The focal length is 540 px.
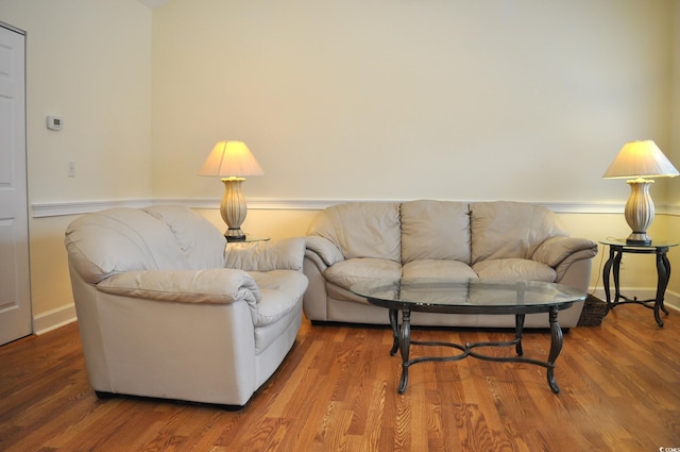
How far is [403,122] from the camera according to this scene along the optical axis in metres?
4.45

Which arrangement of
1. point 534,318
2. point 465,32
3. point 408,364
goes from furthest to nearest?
point 465,32
point 534,318
point 408,364

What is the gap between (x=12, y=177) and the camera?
324 cm

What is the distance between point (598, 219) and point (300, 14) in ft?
9.78

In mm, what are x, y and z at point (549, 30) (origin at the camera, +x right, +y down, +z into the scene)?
(1678, -1563, 4289)

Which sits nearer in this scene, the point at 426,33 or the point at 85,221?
the point at 85,221

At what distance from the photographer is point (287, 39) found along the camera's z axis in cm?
454

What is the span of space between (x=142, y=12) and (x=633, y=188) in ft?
13.6

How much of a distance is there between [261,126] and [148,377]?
2.71 m

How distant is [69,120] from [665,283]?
429 cm

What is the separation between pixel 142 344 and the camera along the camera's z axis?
2.33 m

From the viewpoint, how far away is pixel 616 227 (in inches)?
170

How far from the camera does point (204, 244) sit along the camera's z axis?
10.6ft

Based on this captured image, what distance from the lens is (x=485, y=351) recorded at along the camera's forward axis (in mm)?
3180

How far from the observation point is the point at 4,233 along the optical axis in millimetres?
3201

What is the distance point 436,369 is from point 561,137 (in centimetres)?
244

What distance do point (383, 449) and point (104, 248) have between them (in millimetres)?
1444

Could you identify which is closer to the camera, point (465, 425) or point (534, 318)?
point (465, 425)

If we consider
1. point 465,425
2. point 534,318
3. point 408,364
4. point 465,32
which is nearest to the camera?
point 465,425

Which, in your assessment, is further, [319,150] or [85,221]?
[319,150]

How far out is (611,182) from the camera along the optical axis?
4.29m

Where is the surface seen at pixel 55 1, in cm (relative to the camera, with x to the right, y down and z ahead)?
(-188, -148, 355)

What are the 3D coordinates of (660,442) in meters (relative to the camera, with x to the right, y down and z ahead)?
(1.21, 0.82, 2.03)
